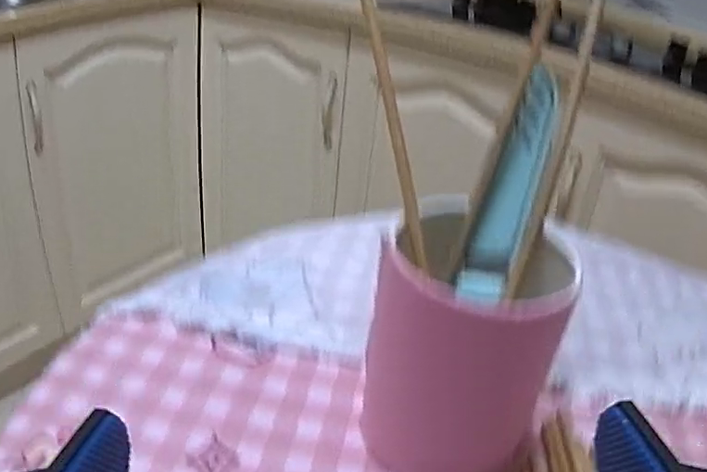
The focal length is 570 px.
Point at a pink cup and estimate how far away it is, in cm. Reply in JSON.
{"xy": [455, 373], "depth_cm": 20.8}
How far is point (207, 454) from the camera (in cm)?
25.1
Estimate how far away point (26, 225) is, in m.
0.980
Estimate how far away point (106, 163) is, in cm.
109.3
